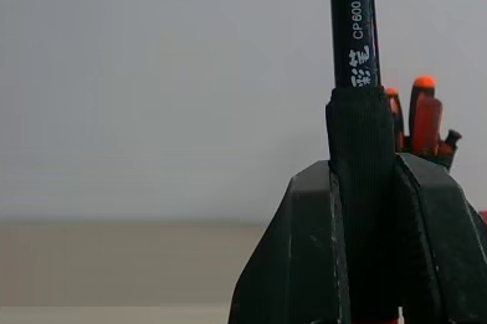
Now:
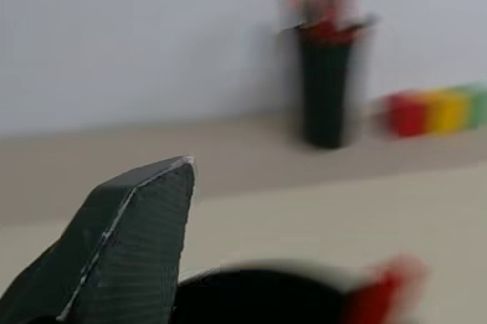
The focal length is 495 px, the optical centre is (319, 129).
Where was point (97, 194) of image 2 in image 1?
on the gripper
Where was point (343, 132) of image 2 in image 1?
hidden
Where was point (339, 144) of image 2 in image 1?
hidden
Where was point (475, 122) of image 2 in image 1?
out of view
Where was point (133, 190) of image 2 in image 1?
on the gripper
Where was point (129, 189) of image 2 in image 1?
on the gripper
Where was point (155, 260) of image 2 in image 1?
on the gripper
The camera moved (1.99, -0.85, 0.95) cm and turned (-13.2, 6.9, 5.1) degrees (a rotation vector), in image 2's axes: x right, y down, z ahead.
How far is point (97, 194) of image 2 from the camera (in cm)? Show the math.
Same point in image 1: it moves with the camera, so can't triangulate
Estimated depth ≈ 7.5 cm
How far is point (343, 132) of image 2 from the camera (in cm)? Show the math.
Same point in image 1: hidden, so can't triangulate
Estimated depth ≈ 51.6 cm
